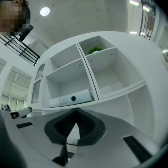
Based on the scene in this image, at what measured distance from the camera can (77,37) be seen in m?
1.086

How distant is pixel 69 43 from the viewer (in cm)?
106.1

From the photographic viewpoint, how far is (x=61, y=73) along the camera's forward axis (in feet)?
1.420

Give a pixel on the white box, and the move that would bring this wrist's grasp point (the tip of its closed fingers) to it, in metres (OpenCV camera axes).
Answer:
(69, 97), offset (-0.058, 0.023, 0.155)

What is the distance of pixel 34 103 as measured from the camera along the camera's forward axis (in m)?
0.320

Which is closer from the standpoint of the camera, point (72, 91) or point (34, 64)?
point (72, 91)

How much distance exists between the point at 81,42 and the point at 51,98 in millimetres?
684

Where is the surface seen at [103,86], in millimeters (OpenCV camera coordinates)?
(186, 20, 474)

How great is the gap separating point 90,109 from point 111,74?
1.303 ft

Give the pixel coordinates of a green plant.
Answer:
(94, 49)

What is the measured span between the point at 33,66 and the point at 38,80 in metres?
1.609

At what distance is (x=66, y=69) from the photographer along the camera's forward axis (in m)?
0.405

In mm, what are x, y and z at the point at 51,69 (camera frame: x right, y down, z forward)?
(-394, -182, 512)

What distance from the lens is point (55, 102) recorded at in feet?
0.893

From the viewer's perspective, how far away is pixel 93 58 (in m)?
0.377

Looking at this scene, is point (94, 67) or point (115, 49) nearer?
point (115, 49)

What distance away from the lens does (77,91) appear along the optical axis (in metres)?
0.519

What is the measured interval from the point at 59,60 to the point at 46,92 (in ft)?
1.577

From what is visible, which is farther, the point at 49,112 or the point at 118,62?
the point at 118,62
